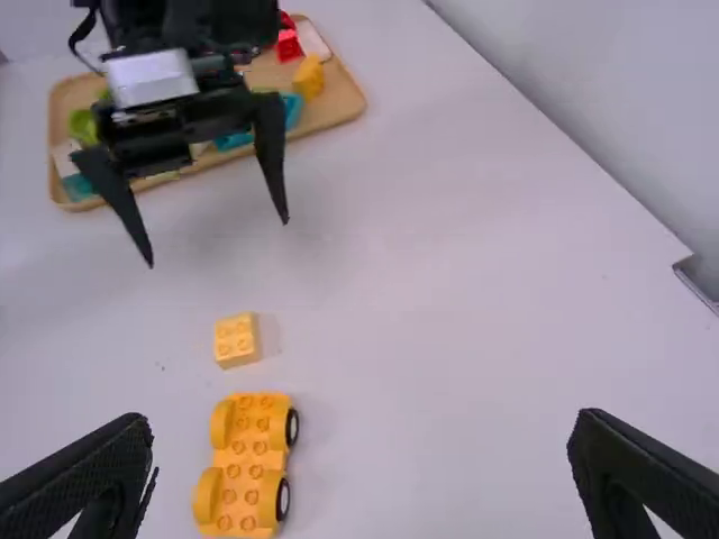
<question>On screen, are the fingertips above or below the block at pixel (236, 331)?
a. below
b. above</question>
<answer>a</answer>
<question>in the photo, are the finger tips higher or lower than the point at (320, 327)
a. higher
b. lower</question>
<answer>b</answer>
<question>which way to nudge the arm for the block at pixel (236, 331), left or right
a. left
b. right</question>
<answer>a</answer>
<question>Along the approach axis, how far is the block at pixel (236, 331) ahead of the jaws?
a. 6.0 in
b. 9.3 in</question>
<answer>b</answer>
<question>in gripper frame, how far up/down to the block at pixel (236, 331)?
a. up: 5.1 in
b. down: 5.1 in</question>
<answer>b</answer>
